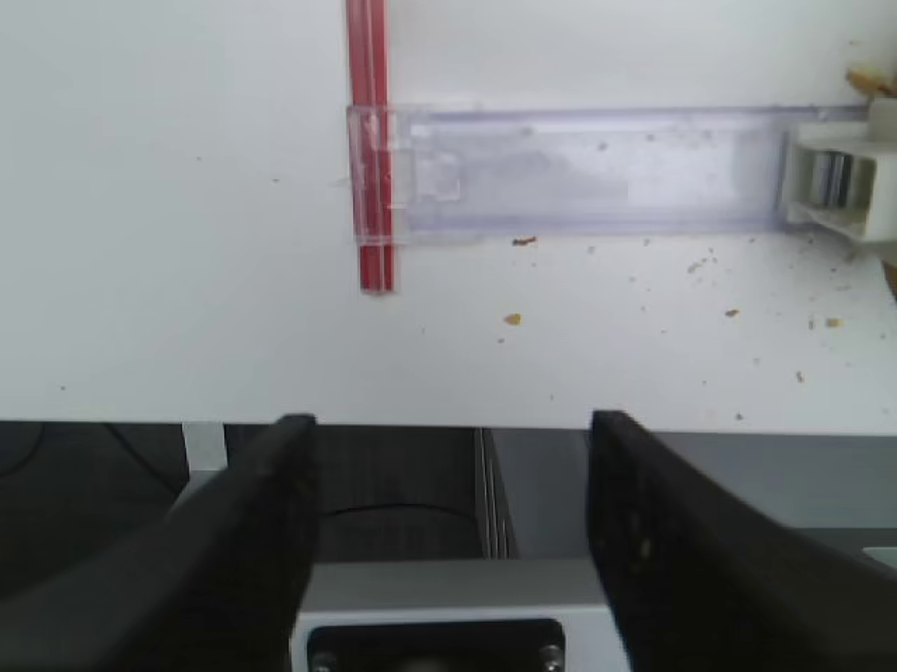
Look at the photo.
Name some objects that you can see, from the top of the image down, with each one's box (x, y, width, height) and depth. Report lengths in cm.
- white plastic part: [781, 99, 116, 164], 17.4 cm
- clear plastic case: [349, 106, 509, 139], 20.2 cm

